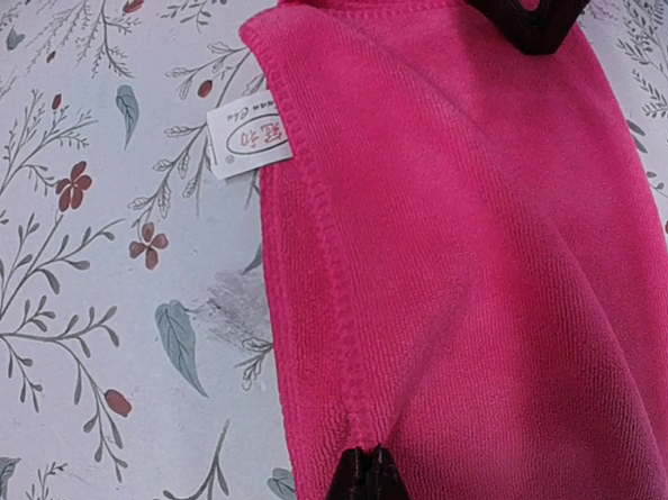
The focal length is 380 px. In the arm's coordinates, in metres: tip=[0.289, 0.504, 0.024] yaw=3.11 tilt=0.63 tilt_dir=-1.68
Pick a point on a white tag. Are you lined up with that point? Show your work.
White tag: at (249, 137)
Going straight down, the gripper lands at: (363, 449)
Offset right in the image ~ -0.037 m
Offset up in the image ~ 0.102 m
Image right, in the arm's axes = (cos(yaw), sin(yaw)) = (cos(3.11), sin(3.11)) = (-1.000, 0.032)
Image up, in the arm's axes = (-sin(yaw), cos(yaw)) = (-0.032, -1.000)
Move = offset right * image right + offset up * image up = -0.037 * (-1.000, 0.032) + 0.102 * (-0.032, -1.000) = (0.034, -0.103) m
New position = tip + move = (0.289, 0.504) + (0.034, -0.103) = (0.323, 0.401) m
Length of the move = sqrt(0.034**2 + (-0.103)**2) = 0.108 m
Lined up (within 0.02 m)? 0.108 >= 0.02, so no
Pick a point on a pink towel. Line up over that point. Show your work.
Pink towel: at (474, 302)
Going straight down, the gripper lands at: (363, 449)
Offset right in the image ~ 0.032 m
Offset up in the image ~ 0.044 m
Image right, in the arm's axes = (cos(yaw), sin(yaw)) = (cos(3.11), sin(3.11)) = (-1.000, 0.032)
Image up, in the arm's axes = (-sin(yaw), cos(yaw)) = (-0.032, -1.000)
Move = offset right * image right + offset up * image up = 0.032 * (-1.000, 0.032) + 0.044 * (-0.032, -1.000) = (-0.033, -0.043) m
New position = tip + move = (0.289, 0.504) + (-0.033, -0.043) = (0.256, 0.461) m
Length of the move = sqrt((-0.033)**2 + (-0.043)**2) = 0.054 m
Lined up to begin with (within 0.02 m)? 0.054 >= 0.02, so no
